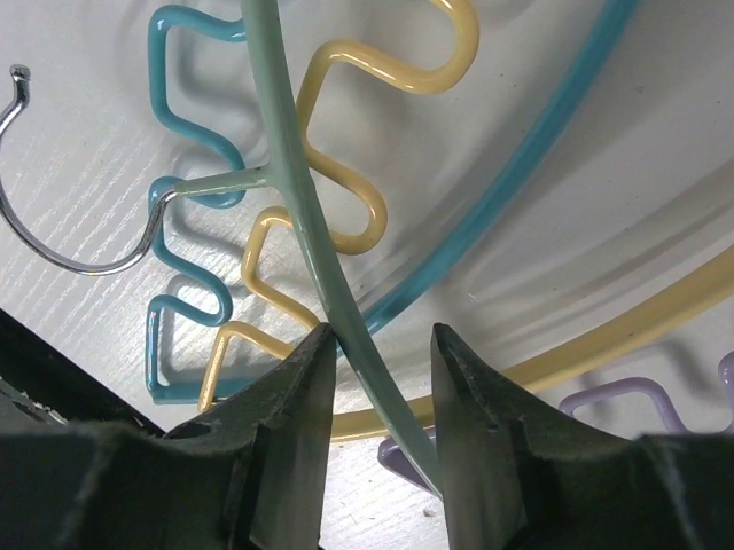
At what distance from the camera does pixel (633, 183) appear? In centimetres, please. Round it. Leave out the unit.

12

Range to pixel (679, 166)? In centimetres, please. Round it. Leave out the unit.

12

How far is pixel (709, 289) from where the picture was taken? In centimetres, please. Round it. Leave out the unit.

12

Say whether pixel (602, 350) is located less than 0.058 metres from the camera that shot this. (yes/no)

no

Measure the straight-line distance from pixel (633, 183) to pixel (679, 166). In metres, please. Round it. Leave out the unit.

0.01

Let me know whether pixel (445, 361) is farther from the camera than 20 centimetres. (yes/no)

no

